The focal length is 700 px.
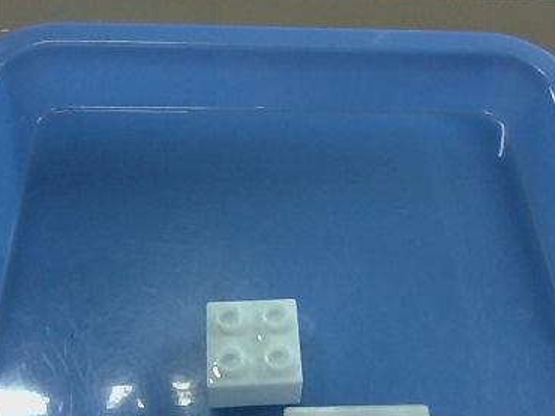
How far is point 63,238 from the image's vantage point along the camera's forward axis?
285 mm

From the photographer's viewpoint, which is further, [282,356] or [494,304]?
[494,304]

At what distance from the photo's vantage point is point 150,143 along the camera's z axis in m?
0.318

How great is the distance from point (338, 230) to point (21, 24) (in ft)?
0.651

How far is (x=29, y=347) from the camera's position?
0.255 meters

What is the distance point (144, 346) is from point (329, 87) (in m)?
0.148

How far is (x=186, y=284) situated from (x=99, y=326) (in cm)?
3.6

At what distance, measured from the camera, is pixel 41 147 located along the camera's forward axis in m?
0.313

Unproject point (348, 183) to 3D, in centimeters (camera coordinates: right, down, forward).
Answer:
(3.1, -1.1, 30.8)

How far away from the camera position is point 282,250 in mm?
286

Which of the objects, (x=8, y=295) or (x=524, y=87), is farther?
(x=524, y=87)

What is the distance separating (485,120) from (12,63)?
0.215 m

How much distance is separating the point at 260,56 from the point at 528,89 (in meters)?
0.124

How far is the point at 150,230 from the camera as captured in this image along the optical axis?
28.9 centimetres

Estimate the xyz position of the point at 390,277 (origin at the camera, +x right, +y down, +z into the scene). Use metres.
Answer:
(0.046, 0.028, 0.280)

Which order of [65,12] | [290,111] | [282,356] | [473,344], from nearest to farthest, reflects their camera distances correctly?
[282,356] → [473,344] → [290,111] → [65,12]

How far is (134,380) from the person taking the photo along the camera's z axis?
24.9cm

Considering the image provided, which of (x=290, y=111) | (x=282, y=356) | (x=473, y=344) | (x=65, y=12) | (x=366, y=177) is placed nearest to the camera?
(x=282, y=356)

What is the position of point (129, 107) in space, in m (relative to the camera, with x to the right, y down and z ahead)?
(-0.068, -0.046, 0.329)

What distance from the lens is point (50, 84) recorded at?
1.046ft

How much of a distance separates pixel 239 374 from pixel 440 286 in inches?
3.74

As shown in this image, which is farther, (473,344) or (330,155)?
(330,155)

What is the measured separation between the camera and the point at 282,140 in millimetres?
322
